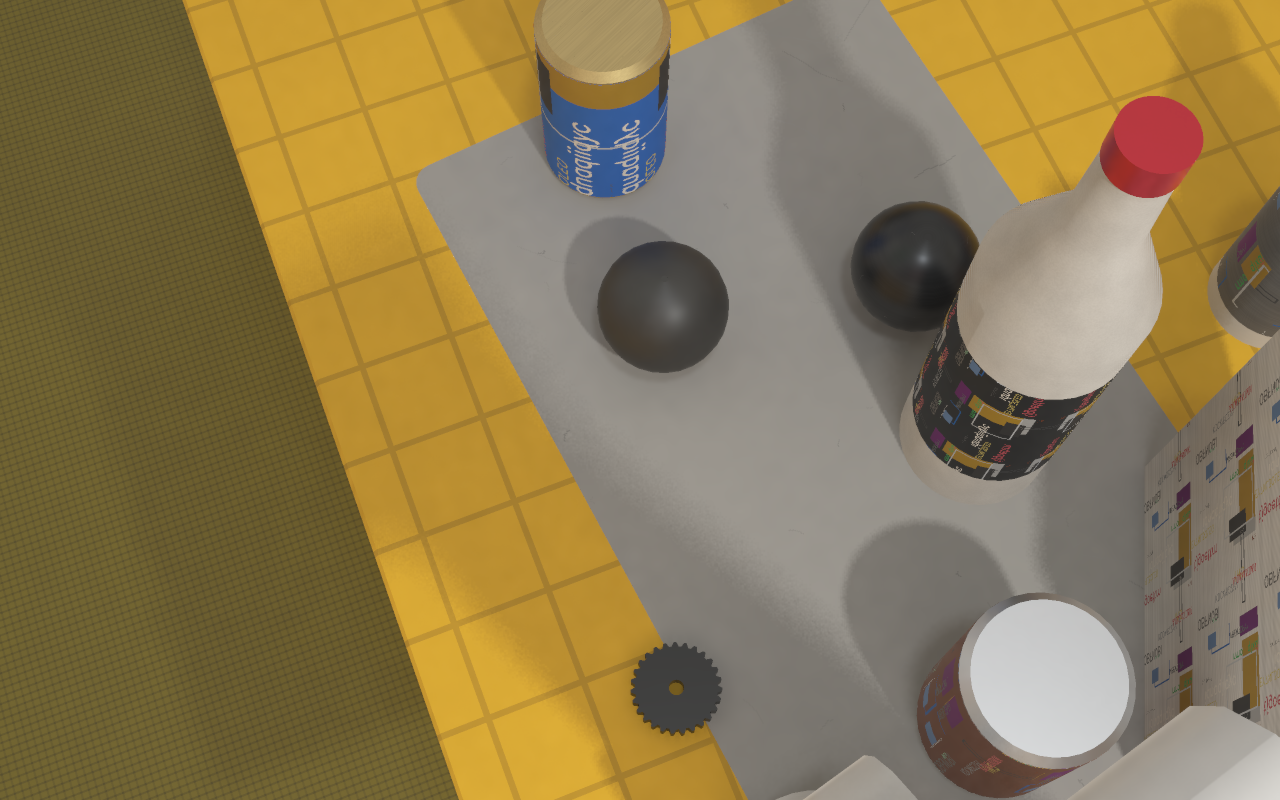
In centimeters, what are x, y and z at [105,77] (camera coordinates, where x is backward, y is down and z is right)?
(-197.8, -40.4, -67.0)

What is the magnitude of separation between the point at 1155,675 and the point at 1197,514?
8.7 cm

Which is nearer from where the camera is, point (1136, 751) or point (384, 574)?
point (1136, 751)

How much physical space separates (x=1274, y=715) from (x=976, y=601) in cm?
19.6

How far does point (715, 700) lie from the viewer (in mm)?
754

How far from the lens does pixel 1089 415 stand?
81.5cm

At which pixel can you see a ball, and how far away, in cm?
[912,264], 77.5 cm

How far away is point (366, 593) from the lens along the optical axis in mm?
1747

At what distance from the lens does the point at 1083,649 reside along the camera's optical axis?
2.167 feet

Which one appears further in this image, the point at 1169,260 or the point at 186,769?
the point at 186,769

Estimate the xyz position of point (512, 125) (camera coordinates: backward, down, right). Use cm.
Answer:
(-87.3, -15.2, -7.1)

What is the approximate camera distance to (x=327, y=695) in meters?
1.707

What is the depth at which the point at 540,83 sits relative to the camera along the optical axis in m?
0.786

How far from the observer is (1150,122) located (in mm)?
531

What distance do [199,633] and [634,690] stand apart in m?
1.093

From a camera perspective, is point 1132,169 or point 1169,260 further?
point 1169,260

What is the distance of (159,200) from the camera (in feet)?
6.291

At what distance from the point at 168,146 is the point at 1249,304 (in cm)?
147.2
